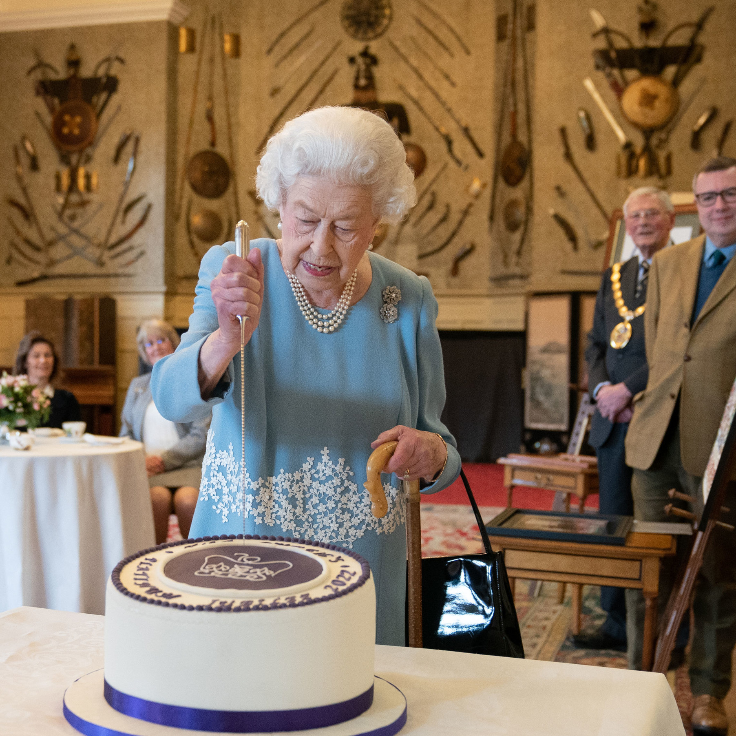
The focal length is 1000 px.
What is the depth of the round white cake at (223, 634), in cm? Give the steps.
Edges: (105, 634), (374, 634)
Real span ≈ 23.9 cm
Span in the image = 374 - 105 = 269 px
Depth = focal length · real span / span in the image = 1000 · 23.9 / 269 = 88.8 cm
